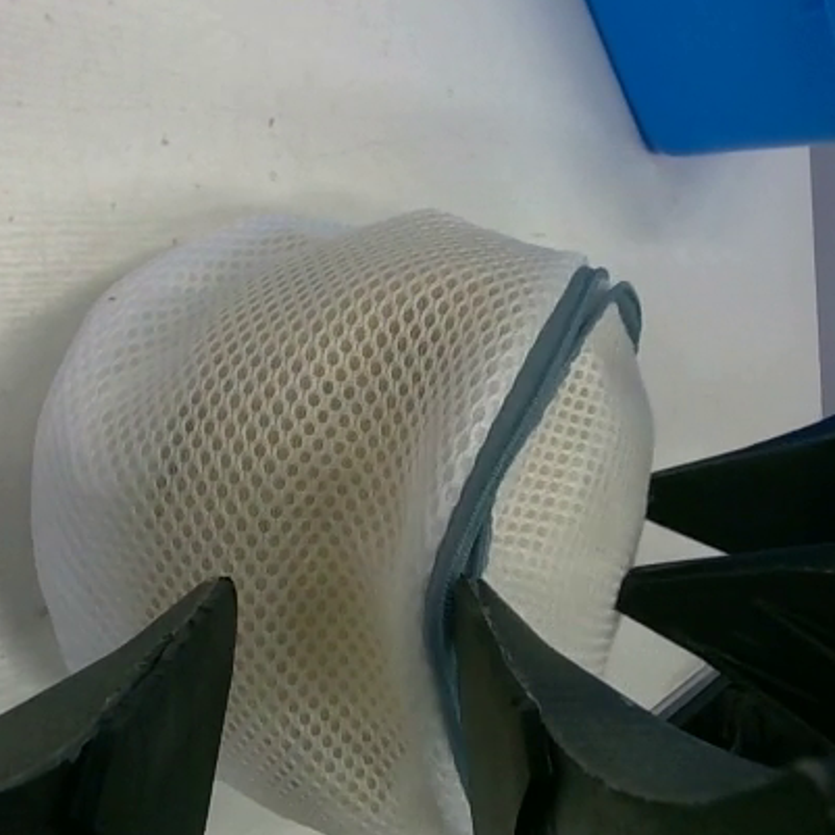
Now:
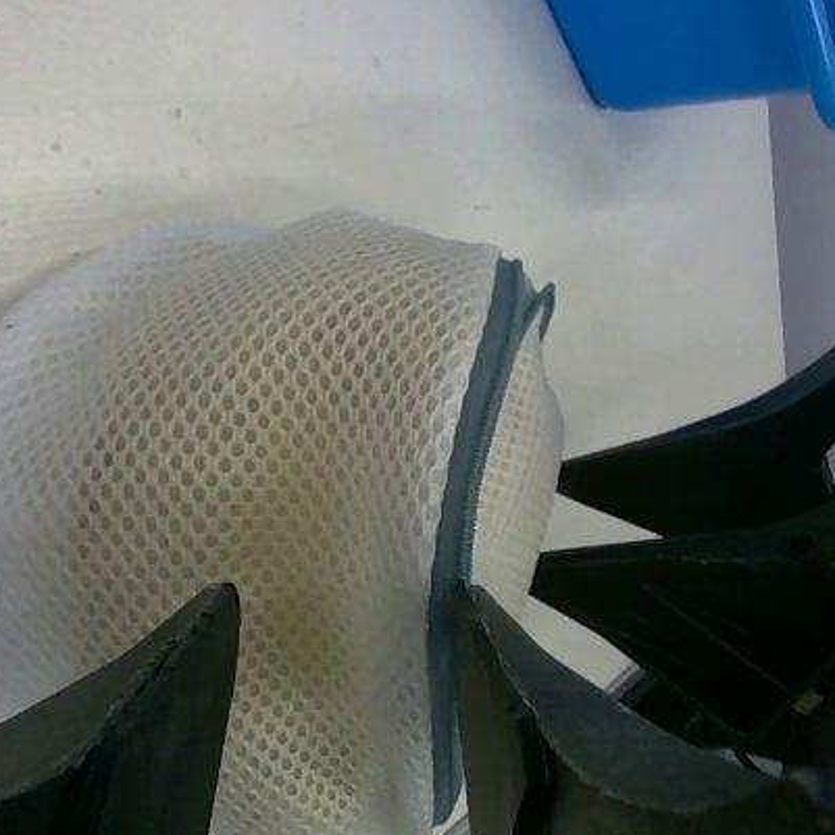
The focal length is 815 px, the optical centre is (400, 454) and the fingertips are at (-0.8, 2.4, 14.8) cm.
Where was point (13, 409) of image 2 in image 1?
[109, 373]
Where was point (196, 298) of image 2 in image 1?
[285, 284]
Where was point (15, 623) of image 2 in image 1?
[93, 573]
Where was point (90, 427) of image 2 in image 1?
[176, 395]
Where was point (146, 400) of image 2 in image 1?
[230, 374]
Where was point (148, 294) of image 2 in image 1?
[241, 278]
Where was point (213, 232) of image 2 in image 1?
[304, 226]
